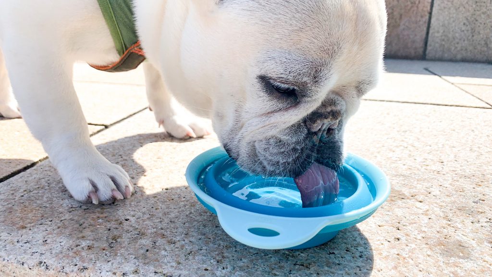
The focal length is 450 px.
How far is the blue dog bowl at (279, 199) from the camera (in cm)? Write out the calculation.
Endpoints: (186, 183), (389, 194)
Real size ≈ 16.7 cm
Apparent size = √((389 − 186)² + (194 − 183)²) = 203 px
Depth = focal length × real size ÷ apparent size = 450 × 16.7 ÷ 203 = 37.0 cm
